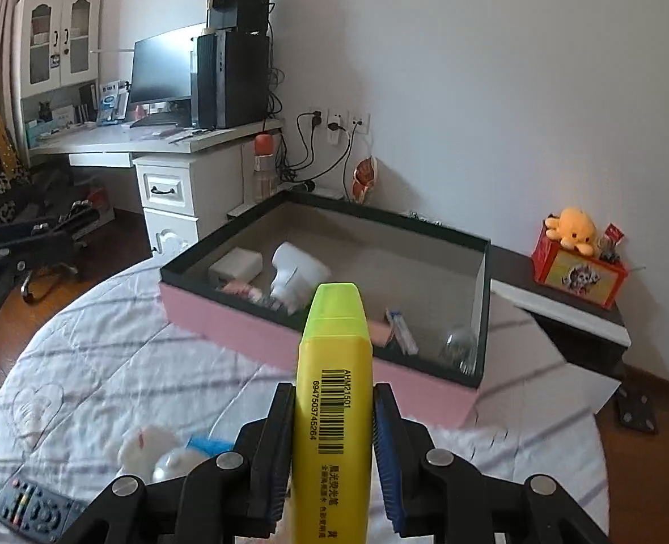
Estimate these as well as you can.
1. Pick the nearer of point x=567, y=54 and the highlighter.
the highlighter
